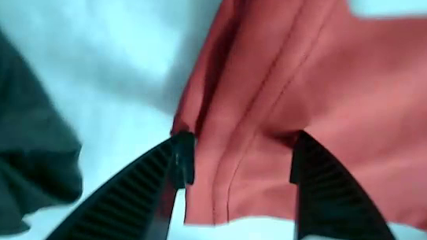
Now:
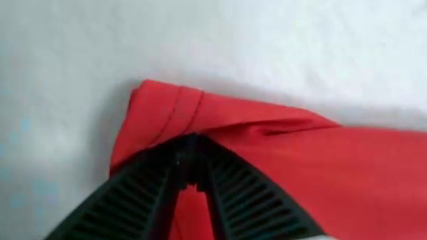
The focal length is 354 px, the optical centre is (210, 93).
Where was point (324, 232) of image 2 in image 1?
on the gripper
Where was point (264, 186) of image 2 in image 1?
on the gripper
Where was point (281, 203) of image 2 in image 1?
on the gripper
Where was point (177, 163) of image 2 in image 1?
on the gripper
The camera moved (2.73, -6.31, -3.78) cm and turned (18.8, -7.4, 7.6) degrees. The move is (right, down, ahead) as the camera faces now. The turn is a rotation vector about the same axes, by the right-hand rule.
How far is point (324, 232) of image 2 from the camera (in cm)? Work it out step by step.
In image 1: it moves with the camera, so can't triangulate
Depth ≈ 8.4 cm
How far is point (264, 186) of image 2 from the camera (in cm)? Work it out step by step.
In image 1: it moves with the camera, so can't triangulate
Depth ≈ 10.2 cm
